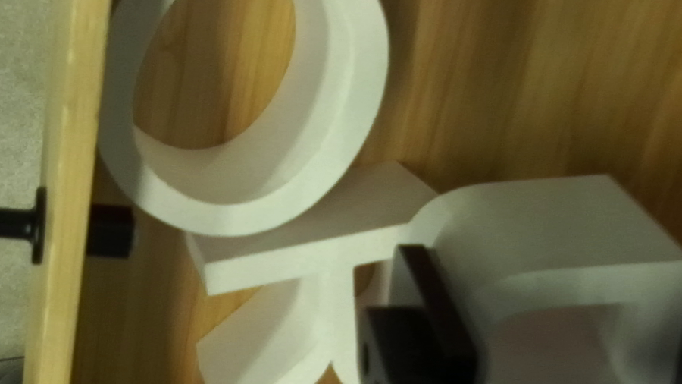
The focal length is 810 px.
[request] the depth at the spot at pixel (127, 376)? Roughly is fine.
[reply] Roughly 0.22 meters
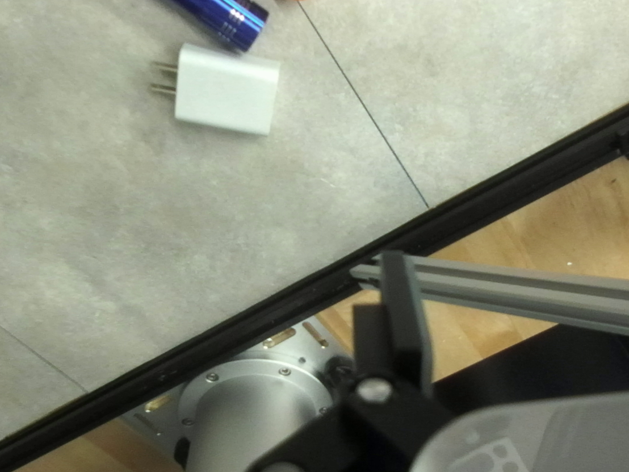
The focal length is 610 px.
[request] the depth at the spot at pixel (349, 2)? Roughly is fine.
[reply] Roughly 0.33 meters
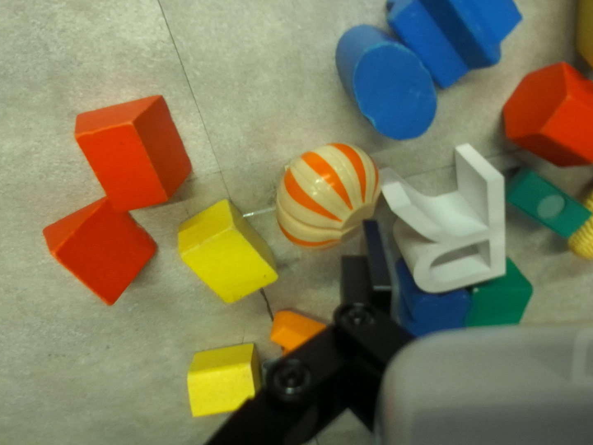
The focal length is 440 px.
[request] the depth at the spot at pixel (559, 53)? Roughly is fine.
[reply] Roughly 0.22 meters
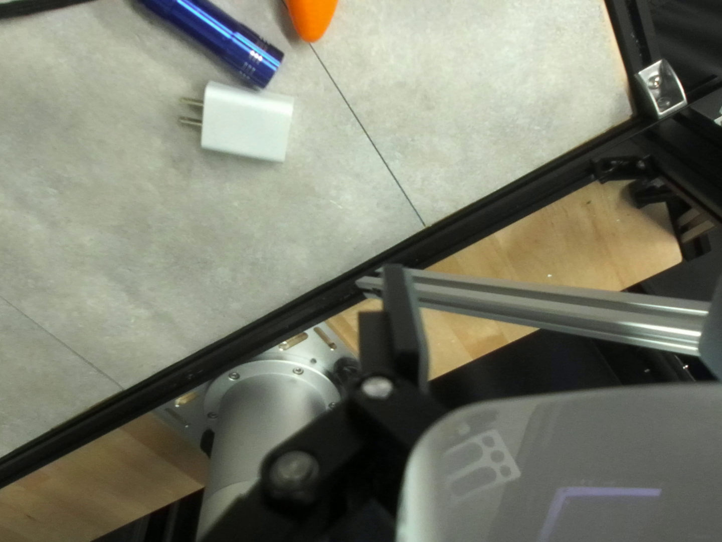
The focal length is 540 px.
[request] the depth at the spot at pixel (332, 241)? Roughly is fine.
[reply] Roughly 0.41 meters
